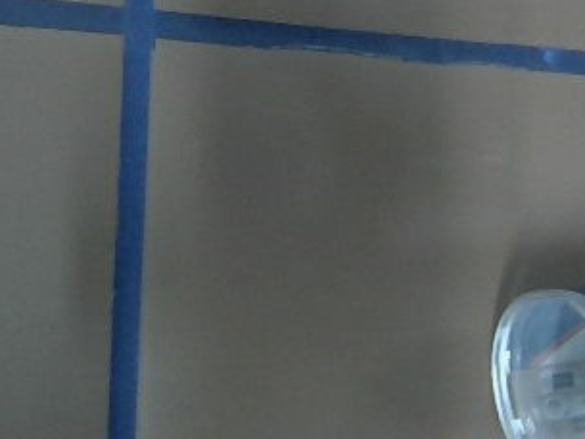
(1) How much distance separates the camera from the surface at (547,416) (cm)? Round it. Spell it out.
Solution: Thirty-four centimetres.
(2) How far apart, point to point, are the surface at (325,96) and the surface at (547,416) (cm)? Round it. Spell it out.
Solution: Fifteen centimetres.
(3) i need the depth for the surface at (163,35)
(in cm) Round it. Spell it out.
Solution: Thirty-one centimetres.
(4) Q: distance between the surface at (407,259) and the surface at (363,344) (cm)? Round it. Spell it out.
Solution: Four centimetres.
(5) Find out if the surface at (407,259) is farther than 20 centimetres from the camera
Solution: Yep.
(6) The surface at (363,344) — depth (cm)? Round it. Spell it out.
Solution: Thirty-four centimetres.
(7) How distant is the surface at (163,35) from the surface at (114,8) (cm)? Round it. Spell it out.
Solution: Two centimetres.
